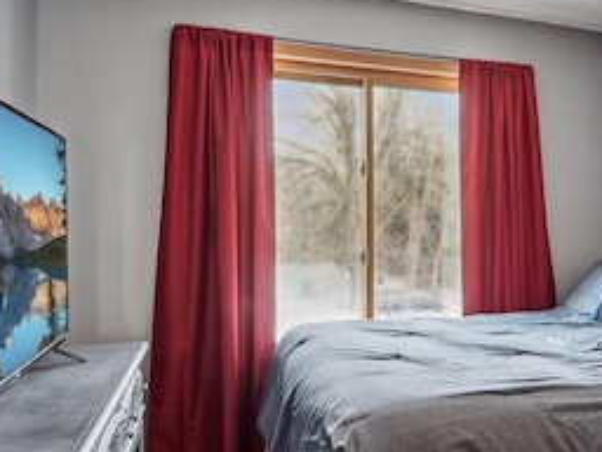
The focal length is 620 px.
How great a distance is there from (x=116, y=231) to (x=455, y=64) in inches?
84.0

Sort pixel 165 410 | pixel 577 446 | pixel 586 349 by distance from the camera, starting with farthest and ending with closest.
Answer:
pixel 165 410 → pixel 586 349 → pixel 577 446

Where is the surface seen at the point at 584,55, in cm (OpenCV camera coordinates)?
(192, -117, 390)

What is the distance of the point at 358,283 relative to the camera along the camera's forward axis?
373 centimetres

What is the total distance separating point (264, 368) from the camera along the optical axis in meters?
3.45

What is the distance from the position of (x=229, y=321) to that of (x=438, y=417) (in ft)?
6.07

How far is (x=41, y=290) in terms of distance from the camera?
80.5 inches

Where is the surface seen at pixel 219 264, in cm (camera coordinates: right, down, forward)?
(-37, 21, 342)

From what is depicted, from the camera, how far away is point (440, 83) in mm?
3846

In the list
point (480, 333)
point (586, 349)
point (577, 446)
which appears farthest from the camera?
point (480, 333)

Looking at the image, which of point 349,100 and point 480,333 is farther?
point 349,100

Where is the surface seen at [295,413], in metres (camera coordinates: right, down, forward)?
(0.00, 0.65, 2.20)

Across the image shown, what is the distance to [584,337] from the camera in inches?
103

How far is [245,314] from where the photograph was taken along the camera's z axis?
3462 millimetres

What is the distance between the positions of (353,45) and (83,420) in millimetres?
2661

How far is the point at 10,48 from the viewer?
9.99 feet

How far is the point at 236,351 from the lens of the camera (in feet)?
11.1

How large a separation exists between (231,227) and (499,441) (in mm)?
2077

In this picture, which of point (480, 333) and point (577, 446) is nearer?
point (577, 446)

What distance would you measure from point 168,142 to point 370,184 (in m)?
1.11

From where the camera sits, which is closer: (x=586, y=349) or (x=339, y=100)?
(x=586, y=349)

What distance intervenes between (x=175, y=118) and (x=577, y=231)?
2.53 meters

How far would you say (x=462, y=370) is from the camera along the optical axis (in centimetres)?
208
